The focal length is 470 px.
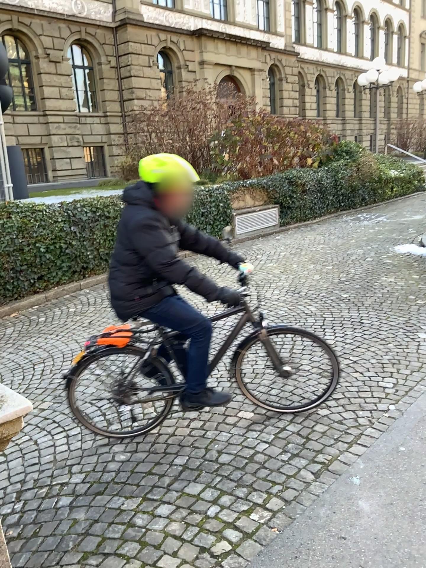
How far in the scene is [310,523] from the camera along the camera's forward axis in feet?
7.20

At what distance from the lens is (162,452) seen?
2.92 meters

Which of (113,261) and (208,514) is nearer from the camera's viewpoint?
(208,514)

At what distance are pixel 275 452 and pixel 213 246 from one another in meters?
1.32

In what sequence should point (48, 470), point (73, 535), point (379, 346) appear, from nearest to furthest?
point (73, 535) < point (48, 470) < point (379, 346)

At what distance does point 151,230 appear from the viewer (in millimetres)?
2496

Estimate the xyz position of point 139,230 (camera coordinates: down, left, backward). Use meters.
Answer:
(-0.25, 0.38, -2.49)

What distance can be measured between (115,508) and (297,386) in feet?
5.60

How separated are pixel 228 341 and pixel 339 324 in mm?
2261

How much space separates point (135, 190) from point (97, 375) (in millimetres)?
2036

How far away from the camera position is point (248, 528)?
2195mm

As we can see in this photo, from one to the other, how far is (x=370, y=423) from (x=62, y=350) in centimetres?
319

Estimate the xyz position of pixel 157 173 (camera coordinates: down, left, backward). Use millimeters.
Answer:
(-545, 284, -2453)

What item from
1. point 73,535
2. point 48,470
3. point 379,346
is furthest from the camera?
point 379,346

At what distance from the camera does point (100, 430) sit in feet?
10.7

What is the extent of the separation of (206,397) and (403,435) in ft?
4.03

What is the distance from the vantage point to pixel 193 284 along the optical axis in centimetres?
257

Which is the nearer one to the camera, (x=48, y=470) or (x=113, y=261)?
(x=113, y=261)

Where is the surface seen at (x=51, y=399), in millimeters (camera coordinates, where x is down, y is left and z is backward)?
(1028, 1361, -3980)

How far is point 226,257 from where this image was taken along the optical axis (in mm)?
3031

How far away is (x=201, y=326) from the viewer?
9.05 ft

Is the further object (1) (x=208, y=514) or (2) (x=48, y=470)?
(2) (x=48, y=470)

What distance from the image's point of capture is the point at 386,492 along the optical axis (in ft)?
7.82
